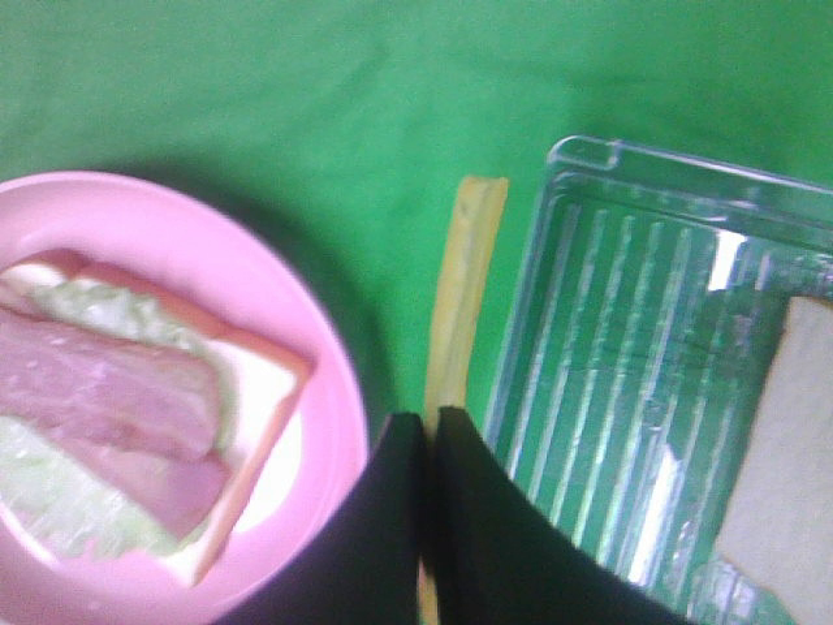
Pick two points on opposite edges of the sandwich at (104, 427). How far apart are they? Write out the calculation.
Real span ≈ 12.2 cm
Endpoints: (45, 549), (171, 291)
Span in the image = √((171 - 45)² + (549 - 291)²) = 287 px
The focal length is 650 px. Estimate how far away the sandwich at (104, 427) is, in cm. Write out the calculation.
Depth = focal length × real span / span in the image = 650 × 12.2 / 287 = 27.6 cm
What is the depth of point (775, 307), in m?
0.26
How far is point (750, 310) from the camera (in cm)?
25.9
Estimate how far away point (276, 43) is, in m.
0.26
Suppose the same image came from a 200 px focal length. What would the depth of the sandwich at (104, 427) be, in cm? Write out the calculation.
Depth = focal length × real span / span in the image = 200 × 12.2 / 287 = 8.5 cm
